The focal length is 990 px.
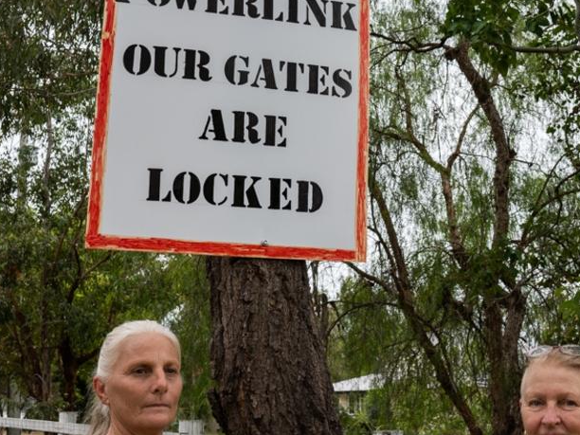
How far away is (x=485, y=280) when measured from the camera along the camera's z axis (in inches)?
348

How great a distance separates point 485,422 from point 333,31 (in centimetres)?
903

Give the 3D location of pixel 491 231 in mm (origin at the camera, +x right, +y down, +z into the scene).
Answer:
(2204, 155, 10685)

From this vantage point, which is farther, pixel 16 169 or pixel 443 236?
pixel 16 169

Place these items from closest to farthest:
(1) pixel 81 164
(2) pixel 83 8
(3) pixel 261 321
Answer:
(3) pixel 261 321, (2) pixel 83 8, (1) pixel 81 164

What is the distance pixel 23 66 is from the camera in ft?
38.6

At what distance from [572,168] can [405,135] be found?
1.84 m

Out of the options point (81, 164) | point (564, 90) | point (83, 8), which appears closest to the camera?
point (564, 90)

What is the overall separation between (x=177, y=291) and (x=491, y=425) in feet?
15.6

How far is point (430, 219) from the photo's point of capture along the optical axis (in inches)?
418

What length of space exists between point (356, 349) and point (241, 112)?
8.42 meters

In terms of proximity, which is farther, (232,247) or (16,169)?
(16,169)

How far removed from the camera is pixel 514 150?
34.2 feet

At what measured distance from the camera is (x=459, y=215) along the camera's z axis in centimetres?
1066

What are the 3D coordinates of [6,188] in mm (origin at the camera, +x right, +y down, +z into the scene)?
(-4471, -462, 16394)

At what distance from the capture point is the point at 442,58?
1078cm

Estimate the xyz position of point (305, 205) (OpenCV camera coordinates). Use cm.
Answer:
(4, -3, 248)

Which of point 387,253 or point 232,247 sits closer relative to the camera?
point 232,247

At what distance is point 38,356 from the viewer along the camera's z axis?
18.4 meters

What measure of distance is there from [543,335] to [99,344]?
1026cm

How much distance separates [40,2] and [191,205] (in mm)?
9805

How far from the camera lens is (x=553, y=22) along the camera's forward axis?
768cm

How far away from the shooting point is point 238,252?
8.03 ft
